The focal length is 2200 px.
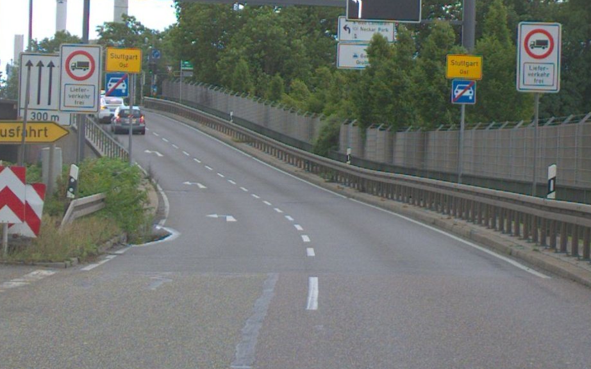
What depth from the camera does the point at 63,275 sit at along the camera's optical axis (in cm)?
2715

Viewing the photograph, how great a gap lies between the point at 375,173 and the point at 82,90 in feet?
98.2

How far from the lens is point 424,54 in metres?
74.7

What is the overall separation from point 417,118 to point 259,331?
2184 inches

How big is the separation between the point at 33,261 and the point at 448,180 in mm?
36215

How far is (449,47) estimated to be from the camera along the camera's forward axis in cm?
6704

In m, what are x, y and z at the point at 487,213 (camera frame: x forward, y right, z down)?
(50.46, 4.39, 0.65)

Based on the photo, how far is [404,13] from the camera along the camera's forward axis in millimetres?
70566

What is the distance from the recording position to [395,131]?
3130 inches

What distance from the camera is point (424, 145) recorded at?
236 ft

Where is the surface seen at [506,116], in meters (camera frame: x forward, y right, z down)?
(59.13, 5.67, -1.83)

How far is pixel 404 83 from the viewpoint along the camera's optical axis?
74.3 m

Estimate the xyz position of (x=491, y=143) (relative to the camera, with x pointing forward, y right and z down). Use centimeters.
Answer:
(5693, 506, -105)

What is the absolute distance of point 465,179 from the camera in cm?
6011

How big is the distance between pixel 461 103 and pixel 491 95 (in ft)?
32.9

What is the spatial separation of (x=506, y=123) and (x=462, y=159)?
15.7 ft

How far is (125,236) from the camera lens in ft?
119
